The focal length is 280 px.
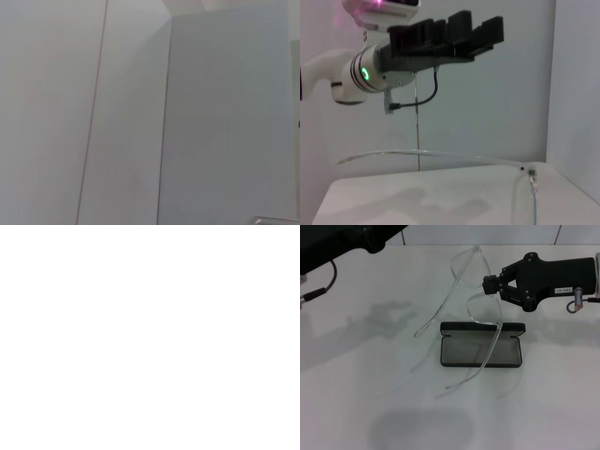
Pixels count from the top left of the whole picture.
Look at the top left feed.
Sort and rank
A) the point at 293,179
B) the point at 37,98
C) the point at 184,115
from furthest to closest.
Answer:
the point at 184,115, the point at 293,179, the point at 37,98

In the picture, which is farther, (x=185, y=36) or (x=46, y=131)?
(x=185, y=36)

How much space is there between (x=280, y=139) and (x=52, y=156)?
669 mm

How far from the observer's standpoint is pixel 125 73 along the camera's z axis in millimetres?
782

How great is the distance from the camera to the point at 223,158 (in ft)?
3.005

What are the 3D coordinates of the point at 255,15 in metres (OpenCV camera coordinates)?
(0.375, -0.343, 1.003)

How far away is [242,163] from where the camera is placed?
890 mm

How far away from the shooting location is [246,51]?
0.981 m

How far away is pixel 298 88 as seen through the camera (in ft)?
6.569

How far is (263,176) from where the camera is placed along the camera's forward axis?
0.858 meters

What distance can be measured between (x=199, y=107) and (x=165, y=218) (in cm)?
38.8

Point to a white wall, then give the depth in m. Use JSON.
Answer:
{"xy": [211, 117], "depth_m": 0.966}

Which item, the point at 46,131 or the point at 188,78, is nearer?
the point at 46,131

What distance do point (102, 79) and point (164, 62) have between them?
40.9cm

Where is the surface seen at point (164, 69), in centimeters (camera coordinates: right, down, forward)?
(6.3, -16.2, 104.2)

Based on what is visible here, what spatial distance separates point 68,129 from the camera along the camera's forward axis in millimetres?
569

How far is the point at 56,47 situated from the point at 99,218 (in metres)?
0.387

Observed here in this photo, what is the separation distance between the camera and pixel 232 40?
1009mm
